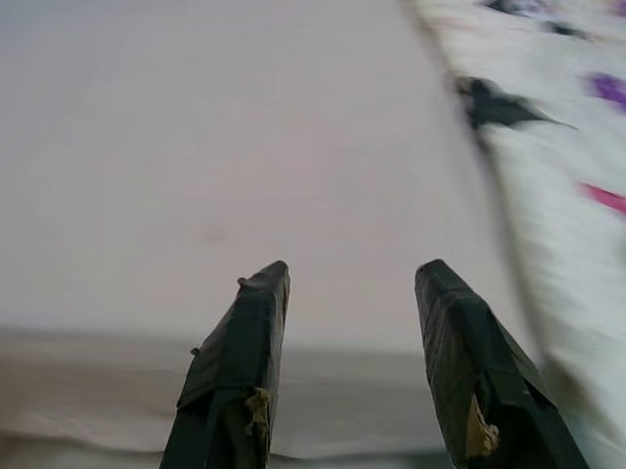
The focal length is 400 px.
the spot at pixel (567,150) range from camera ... 46 cm.
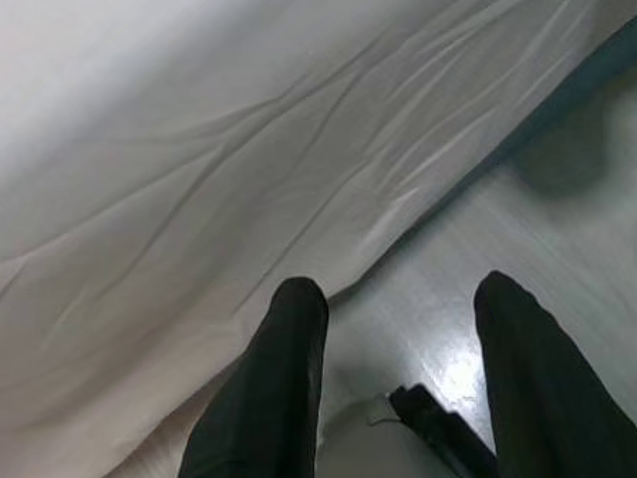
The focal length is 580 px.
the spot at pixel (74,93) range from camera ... 17 cm.
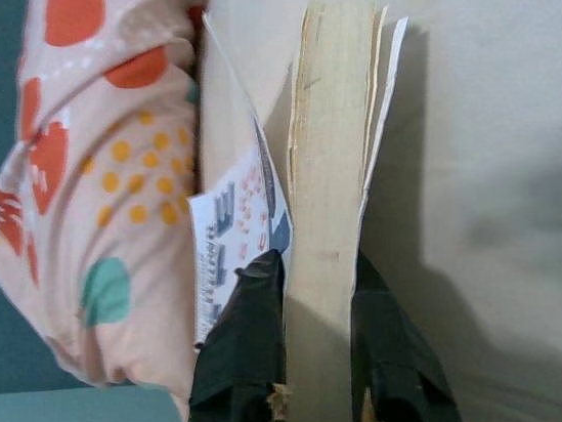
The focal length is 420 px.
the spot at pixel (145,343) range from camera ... 29 cm.
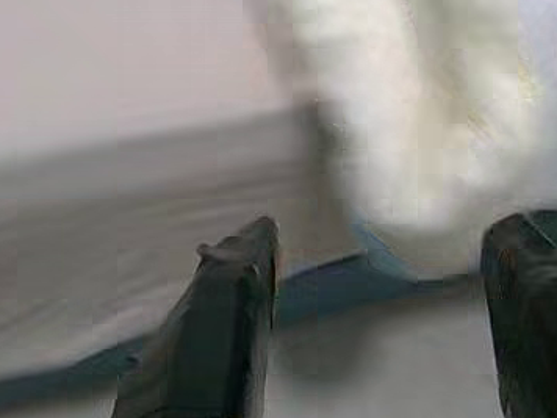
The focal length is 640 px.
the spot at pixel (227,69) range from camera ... 46 cm.
